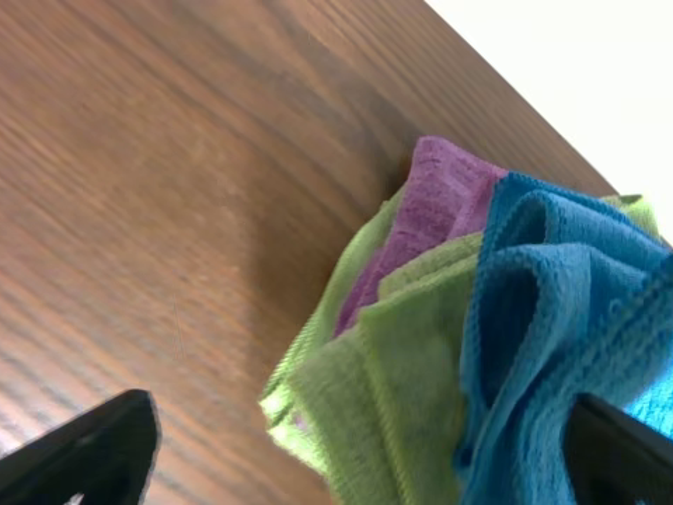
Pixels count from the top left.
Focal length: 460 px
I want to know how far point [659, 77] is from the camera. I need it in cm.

I'd say 27.1 centimeters.

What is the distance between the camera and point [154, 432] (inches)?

About 3.9 inches.

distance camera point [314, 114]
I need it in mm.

251 millimeters from the camera.

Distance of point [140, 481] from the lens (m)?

That's 0.092 meters.

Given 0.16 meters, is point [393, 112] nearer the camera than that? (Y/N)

N

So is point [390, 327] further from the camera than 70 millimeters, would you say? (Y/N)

Y

